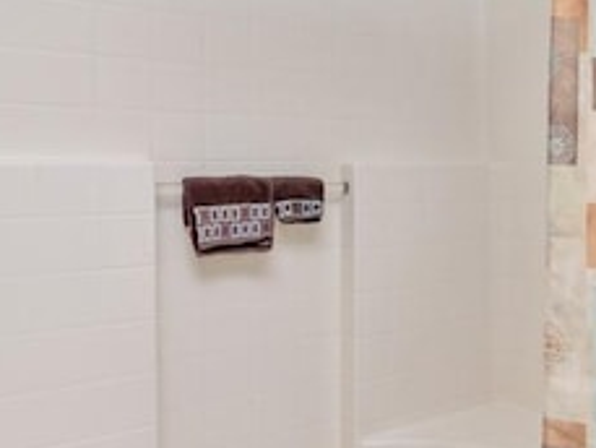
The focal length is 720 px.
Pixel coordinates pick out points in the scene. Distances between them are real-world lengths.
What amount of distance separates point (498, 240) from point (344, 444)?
684 millimetres

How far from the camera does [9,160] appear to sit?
1.57 metres

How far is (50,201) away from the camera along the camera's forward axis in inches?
62.3

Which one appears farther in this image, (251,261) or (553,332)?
(251,261)

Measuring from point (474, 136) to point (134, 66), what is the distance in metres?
0.94

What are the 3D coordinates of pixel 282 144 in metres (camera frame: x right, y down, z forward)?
(-0.02, -0.20, 1.84)

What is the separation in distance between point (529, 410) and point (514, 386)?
82 millimetres

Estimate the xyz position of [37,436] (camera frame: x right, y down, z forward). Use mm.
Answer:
(-462, 400, 1597)

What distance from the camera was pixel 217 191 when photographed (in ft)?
5.58

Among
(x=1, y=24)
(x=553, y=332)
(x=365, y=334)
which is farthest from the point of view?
(x=365, y=334)

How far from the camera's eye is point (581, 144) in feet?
3.13

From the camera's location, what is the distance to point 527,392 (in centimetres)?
195

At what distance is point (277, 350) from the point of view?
73.4 inches

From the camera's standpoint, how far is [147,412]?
1684 millimetres

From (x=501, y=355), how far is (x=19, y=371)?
3.86 ft

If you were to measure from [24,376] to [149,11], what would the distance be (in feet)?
2.57

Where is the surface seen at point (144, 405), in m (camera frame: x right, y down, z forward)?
(-0.29, 0.37, 1.68)

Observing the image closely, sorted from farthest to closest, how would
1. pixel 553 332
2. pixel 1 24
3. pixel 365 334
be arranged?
1. pixel 365 334
2. pixel 1 24
3. pixel 553 332

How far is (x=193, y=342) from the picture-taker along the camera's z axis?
5.83 feet

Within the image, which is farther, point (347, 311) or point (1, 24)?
point (347, 311)

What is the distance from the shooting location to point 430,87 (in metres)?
1.99

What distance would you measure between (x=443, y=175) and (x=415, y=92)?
25cm
